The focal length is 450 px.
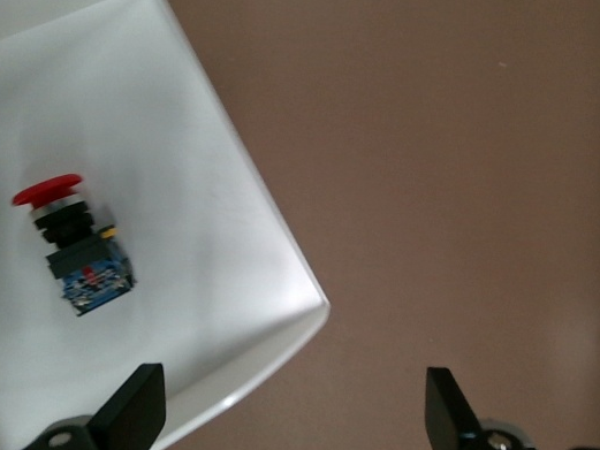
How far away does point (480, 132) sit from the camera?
0.487 meters

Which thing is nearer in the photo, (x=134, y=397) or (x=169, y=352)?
(x=134, y=397)

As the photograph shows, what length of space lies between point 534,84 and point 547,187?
12.1cm

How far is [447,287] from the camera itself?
484mm

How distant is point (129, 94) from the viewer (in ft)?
1.017

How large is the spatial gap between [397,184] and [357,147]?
59 mm

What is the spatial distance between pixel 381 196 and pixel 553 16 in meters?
0.305

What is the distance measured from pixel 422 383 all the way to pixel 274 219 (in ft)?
0.935

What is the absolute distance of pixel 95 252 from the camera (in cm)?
30.7

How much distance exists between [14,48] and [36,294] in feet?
0.535

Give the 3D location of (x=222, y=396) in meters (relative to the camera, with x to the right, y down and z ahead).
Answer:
(-0.048, 0.108, 0.284)

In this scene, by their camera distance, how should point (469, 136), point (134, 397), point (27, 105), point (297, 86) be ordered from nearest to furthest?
point (134, 397)
point (27, 105)
point (297, 86)
point (469, 136)

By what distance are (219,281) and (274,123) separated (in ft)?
0.639

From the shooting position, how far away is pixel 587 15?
50.7 cm

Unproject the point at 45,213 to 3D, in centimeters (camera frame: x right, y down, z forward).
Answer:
(-16.8, -0.8, 30.3)

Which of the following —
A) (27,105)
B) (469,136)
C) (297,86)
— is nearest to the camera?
(27,105)

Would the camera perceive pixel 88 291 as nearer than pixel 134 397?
No

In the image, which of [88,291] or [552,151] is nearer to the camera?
[88,291]

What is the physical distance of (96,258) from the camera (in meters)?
0.308

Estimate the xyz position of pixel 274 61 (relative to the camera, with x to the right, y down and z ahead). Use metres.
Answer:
(-0.025, -0.166, 0.449)

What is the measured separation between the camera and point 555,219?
1.655 ft

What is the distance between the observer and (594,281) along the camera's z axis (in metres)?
0.514

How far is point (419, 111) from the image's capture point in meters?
0.475
